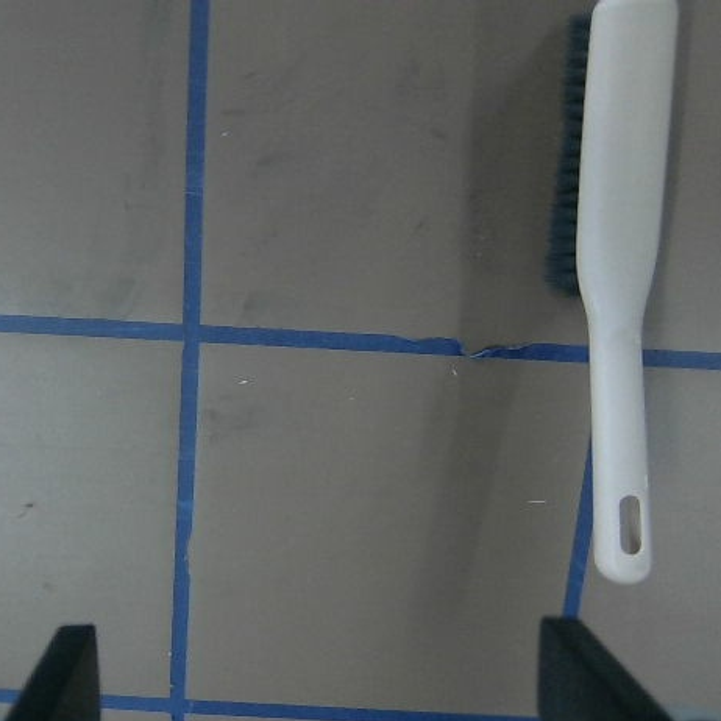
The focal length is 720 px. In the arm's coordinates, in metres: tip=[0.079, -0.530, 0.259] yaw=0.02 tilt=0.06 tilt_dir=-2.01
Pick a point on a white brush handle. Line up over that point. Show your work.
White brush handle: at (634, 31)
Where the gripper would land: (294, 411)
Offset right in the picture ≈ 0.155 m
Offset up in the picture ≈ 0.186 m
Picture right, in the arm's axes = (cos(yaw), sin(yaw)) = (cos(0.02), sin(0.02)) = (1.000, 0.020)
Picture up, in the arm's axes = (-sin(yaw), cos(yaw)) = (-0.020, 1.000)
Move = offset right × picture right + offset up × picture up = 0.155 × (1.000, 0.020) + 0.186 × (-0.020, 1.000) = (0.151, 0.189) m
New position = tip + move = (0.079, -0.530) + (0.151, 0.189) = (0.230, -0.341) m
Length of the move = √(0.151² + 0.189²) = 0.242 m
Lined up before the move (within 0.02 m)? 0.242 ≥ 0.02, so no
